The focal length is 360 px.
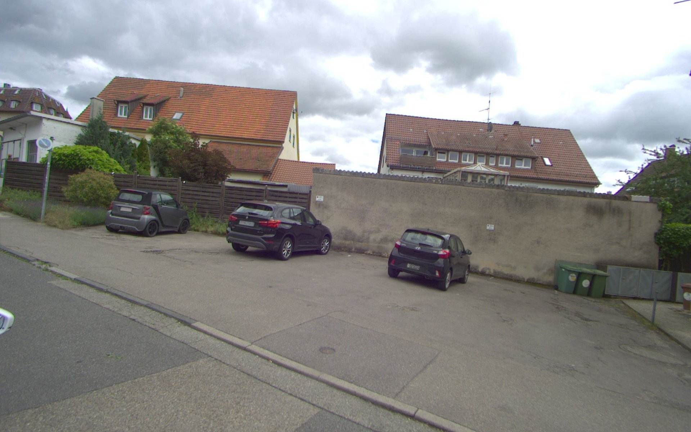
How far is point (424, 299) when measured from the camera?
7.87 metres

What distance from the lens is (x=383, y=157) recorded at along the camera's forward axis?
4013 cm

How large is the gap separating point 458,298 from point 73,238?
10365 millimetres

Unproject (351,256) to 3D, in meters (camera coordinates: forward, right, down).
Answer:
(13.65, 0.15, 1.15)

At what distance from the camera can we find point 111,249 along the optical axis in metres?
8.83

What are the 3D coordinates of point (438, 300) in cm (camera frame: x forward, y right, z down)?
(807, 207, 164)

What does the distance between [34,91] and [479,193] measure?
75.4 m

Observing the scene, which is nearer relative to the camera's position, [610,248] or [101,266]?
[101,266]

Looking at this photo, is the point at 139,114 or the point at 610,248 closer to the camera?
the point at 610,248

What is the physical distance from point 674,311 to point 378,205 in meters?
11.1

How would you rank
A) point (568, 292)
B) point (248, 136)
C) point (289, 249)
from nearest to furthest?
point (289, 249), point (568, 292), point (248, 136)

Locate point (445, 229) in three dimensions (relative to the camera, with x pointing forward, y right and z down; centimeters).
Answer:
(1511, 418, 14)

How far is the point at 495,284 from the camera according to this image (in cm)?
1289

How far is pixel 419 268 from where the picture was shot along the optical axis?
9.41 metres

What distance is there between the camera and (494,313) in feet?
25.4

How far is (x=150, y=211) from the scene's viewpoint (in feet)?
38.7

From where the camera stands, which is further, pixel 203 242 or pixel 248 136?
pixel 248 136

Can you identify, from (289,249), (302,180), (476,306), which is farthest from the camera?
(302,180)

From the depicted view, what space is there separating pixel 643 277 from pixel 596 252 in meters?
1.82

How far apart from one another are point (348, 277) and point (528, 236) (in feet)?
32.1

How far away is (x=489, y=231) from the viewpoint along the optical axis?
15119 millimetres

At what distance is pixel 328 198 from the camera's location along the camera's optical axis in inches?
595

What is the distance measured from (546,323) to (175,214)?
12110 mm
